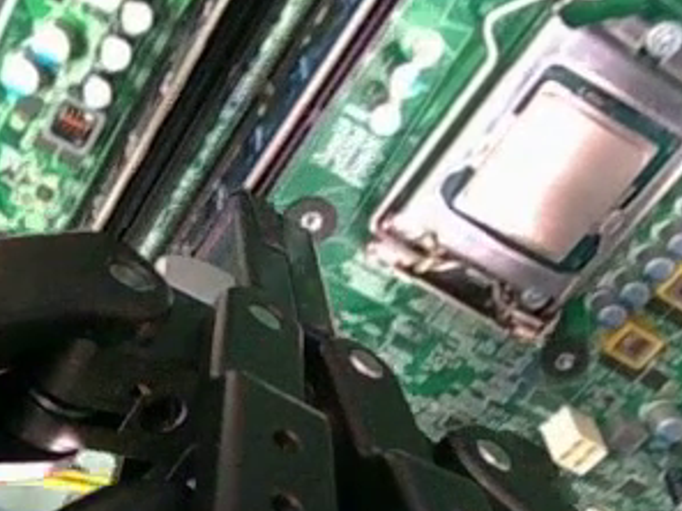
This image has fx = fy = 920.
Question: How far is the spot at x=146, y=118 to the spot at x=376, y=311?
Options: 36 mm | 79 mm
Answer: 79 mm

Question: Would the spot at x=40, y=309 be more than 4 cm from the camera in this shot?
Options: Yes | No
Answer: Yes

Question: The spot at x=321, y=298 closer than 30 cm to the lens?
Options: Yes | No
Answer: Yes

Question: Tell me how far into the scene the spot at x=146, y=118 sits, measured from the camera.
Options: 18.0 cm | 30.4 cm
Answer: 18.0 cm

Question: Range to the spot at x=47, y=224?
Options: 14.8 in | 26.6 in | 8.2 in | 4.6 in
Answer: 8.2 in

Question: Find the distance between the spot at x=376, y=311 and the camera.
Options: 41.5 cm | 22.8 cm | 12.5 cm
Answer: 22.8 cm

